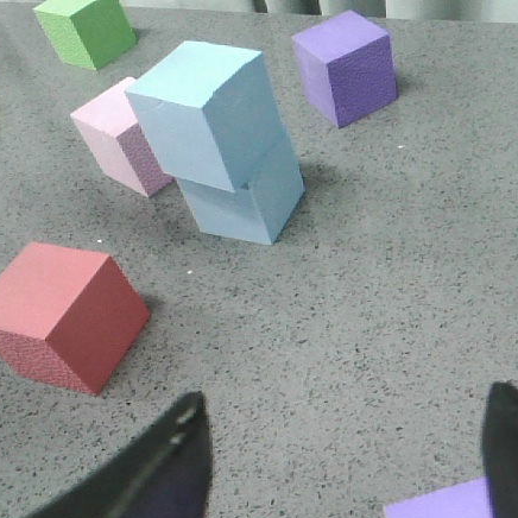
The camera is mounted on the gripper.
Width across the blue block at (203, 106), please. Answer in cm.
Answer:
~8.3cm
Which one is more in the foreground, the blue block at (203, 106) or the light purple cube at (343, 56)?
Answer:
the blue block
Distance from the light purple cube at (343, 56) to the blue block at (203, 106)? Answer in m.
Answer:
~0.174m
